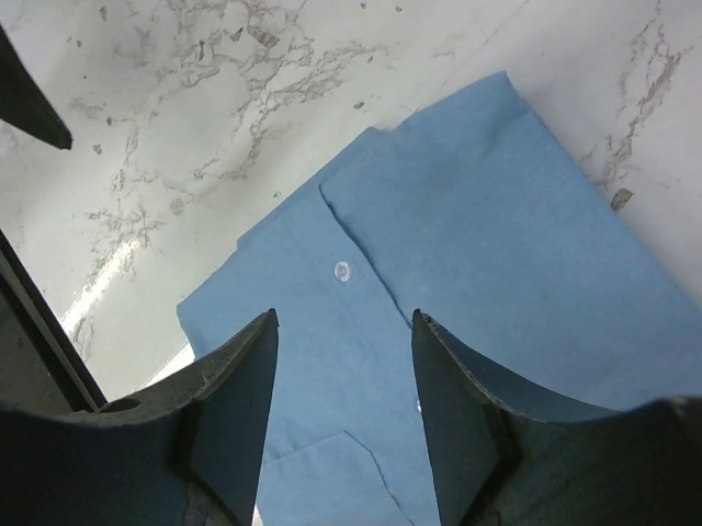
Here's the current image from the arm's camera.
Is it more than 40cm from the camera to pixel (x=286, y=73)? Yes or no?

no

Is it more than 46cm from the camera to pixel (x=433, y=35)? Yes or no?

no

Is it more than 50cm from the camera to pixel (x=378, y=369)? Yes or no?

no

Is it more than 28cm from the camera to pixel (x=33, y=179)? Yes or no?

yes

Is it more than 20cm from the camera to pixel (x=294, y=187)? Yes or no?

yes

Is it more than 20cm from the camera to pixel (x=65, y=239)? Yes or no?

yes

